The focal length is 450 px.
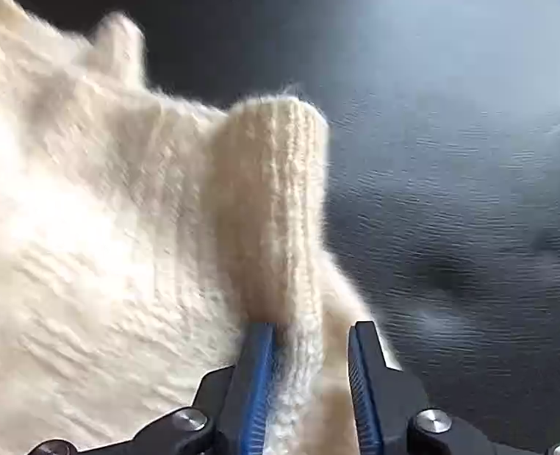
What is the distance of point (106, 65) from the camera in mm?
161

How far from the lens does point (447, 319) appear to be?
158 mm

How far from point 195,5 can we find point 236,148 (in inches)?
6.24

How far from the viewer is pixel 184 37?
0.23 metres

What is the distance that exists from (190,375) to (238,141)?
0.221 feet

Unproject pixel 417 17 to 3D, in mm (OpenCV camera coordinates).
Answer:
(86, -134, 255)

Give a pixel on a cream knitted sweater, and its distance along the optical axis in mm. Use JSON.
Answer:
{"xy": [15, 229], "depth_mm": 122}

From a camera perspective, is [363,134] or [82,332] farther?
[363,134]

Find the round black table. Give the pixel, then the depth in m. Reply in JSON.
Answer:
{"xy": [544, 141], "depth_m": 0.211}

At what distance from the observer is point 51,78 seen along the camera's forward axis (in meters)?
0.16

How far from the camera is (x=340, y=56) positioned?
0.23 m

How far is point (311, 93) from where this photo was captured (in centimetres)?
21.0

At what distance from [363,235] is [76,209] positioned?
0.11 m

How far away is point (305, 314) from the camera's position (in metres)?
0.11

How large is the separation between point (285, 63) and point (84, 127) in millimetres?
115

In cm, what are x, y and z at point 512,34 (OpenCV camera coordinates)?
(15.8, -13.2, 25.9)

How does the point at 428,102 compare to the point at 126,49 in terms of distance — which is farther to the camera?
the point at 428,102

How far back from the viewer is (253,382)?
0.09 m
